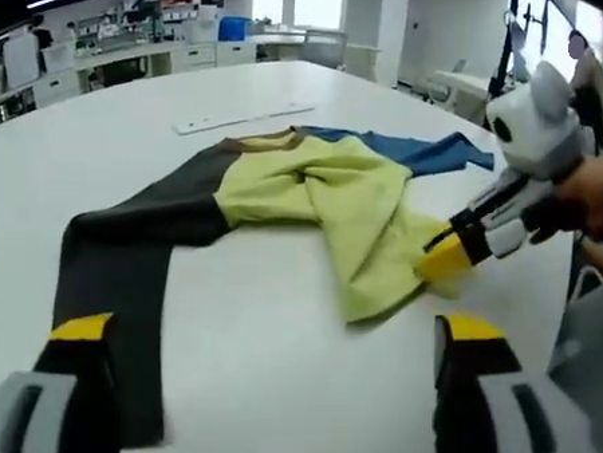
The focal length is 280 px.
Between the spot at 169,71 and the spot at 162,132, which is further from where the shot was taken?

The spot at 169,71

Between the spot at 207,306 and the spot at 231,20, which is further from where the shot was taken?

The spot at 231,20

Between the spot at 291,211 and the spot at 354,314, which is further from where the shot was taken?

The spot at 291,211

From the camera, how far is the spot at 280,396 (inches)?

6.1 inches

